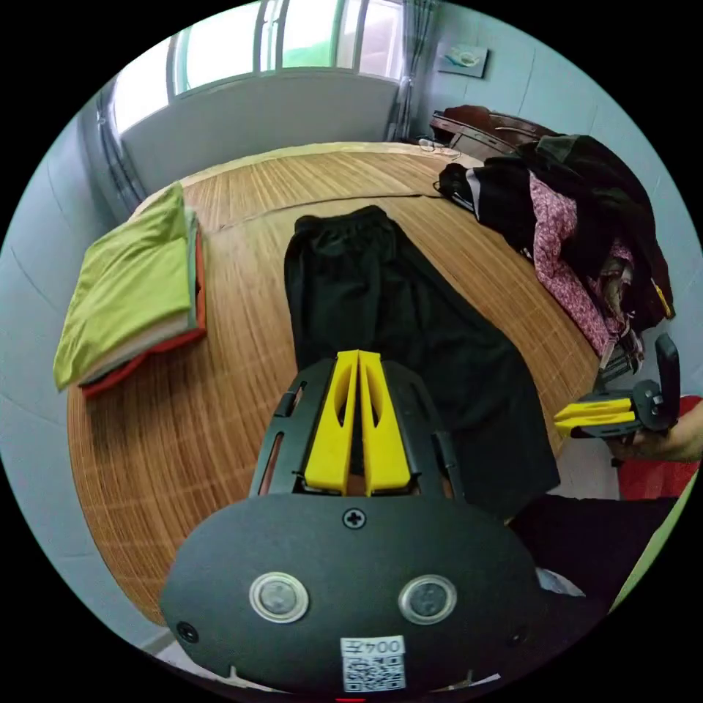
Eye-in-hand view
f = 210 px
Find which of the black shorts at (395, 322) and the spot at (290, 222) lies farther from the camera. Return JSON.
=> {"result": "spot at (290, 222)"}
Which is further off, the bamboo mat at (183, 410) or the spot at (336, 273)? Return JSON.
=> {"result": "spot at (336, 273)"}
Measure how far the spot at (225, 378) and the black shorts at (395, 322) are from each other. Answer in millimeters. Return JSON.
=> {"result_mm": 252}
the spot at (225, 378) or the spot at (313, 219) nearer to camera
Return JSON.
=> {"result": "spot at (225, 378)"}
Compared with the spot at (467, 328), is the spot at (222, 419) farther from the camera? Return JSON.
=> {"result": false}
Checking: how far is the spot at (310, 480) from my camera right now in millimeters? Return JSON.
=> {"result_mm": 61}
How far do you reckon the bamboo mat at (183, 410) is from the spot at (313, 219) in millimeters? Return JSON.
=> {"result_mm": 391}
